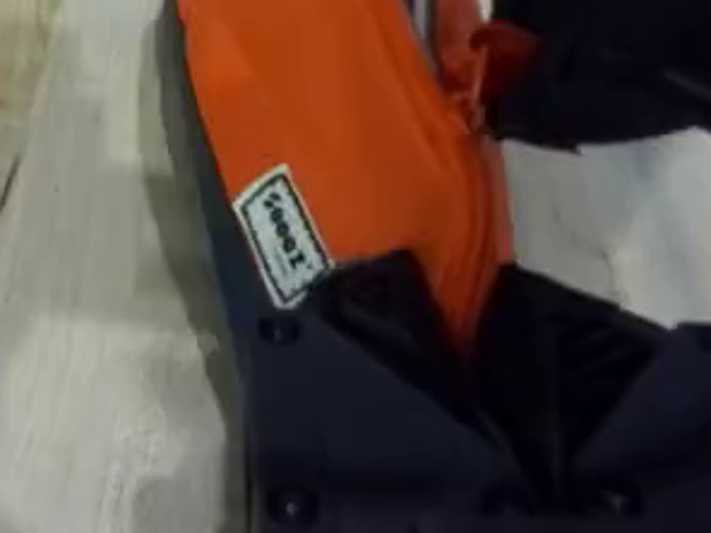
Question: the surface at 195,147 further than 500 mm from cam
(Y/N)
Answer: N

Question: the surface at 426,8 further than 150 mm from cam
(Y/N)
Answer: Y

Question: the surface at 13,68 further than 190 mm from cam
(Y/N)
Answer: Y

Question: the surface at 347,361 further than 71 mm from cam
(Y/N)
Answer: Y

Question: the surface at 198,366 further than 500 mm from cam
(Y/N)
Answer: N

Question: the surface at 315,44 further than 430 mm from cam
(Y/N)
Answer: N

